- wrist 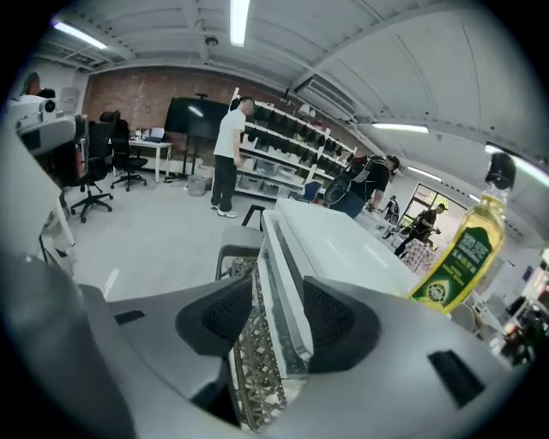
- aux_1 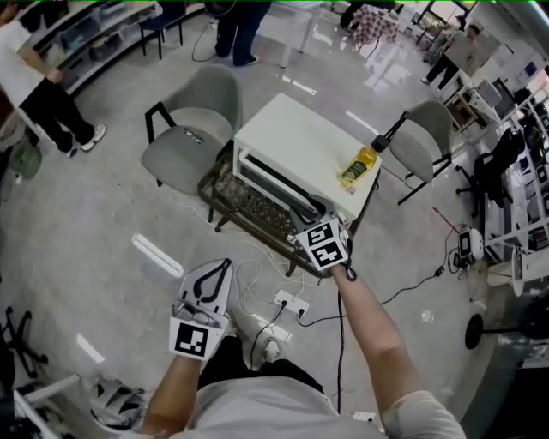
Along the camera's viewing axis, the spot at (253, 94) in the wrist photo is 7 ft out.
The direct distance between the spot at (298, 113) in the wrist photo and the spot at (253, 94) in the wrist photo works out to 4 ft.
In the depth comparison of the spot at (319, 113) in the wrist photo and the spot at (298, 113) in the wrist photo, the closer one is the spot at (298, 113) in the wrist photo.
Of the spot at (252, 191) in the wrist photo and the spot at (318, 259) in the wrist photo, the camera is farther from the spot at (252, 191) in the wrist photo.
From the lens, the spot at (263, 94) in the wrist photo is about 7 ft away.
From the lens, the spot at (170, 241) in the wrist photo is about 4 ft away.
